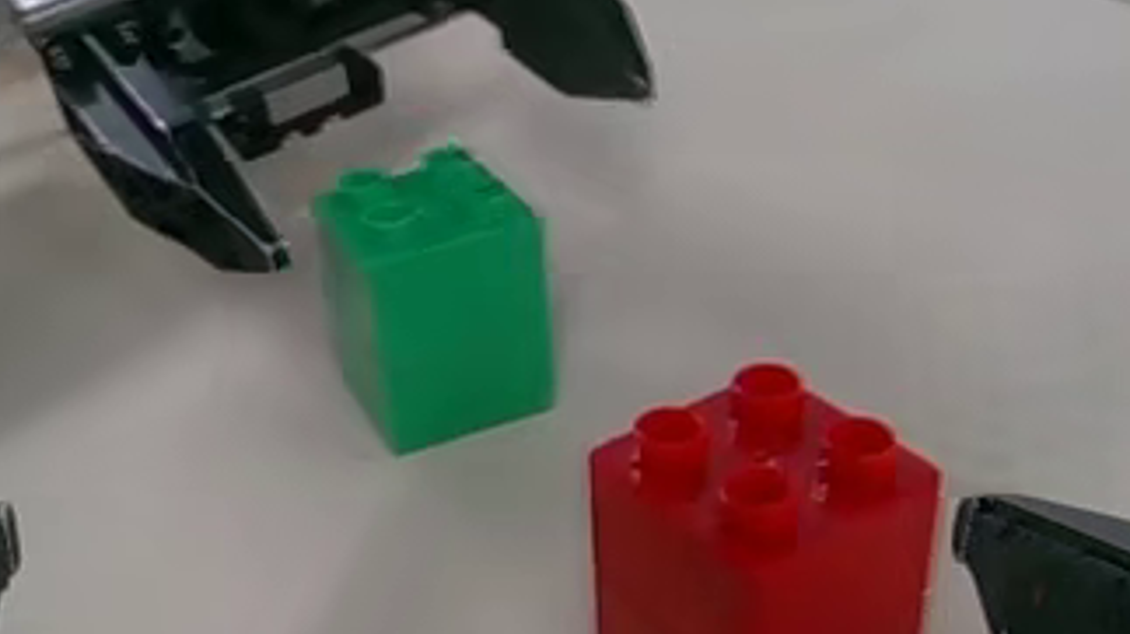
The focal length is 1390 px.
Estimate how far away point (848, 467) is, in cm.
16.1
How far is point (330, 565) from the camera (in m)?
0.223
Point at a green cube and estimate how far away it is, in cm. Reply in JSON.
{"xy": [435, 274], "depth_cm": 22.9}
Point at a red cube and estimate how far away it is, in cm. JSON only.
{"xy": [764, 513], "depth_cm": 15.4}
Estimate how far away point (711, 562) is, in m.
0.159
